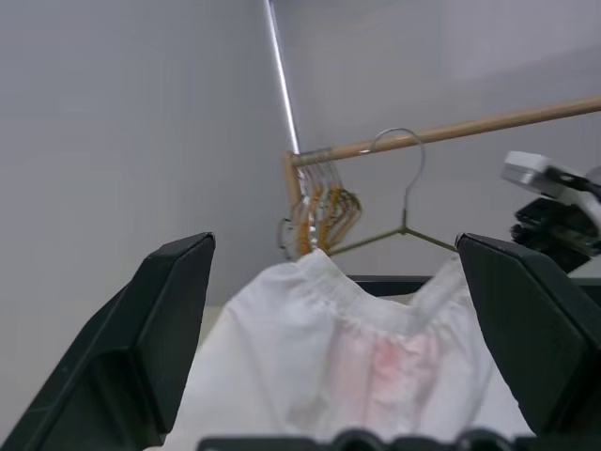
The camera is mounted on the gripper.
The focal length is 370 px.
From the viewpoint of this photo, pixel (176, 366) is 7 cm away.
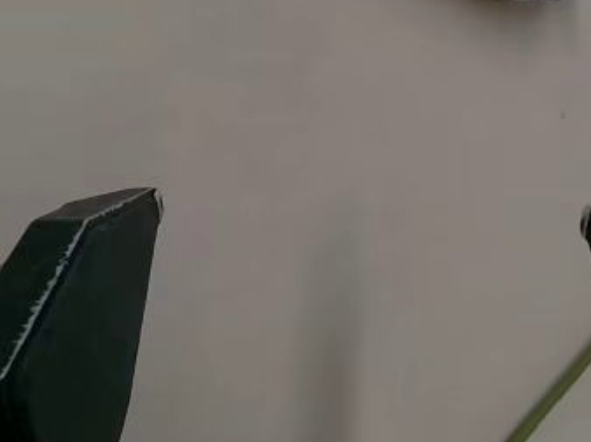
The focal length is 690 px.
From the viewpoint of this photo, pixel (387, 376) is 19 cm away.
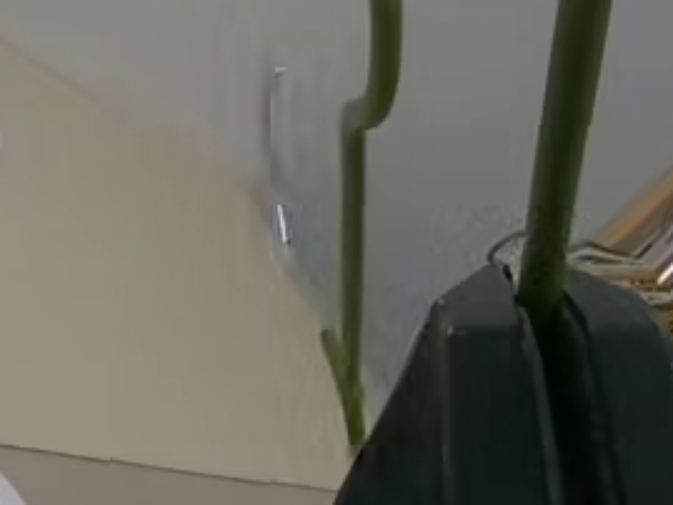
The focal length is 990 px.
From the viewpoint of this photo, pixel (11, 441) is 39 cm away.
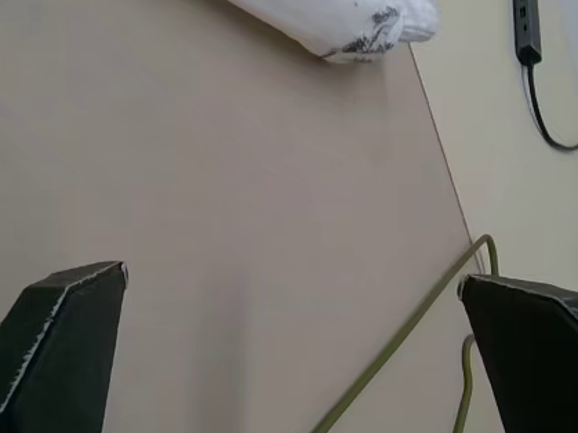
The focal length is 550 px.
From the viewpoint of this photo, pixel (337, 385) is 21 cm away.
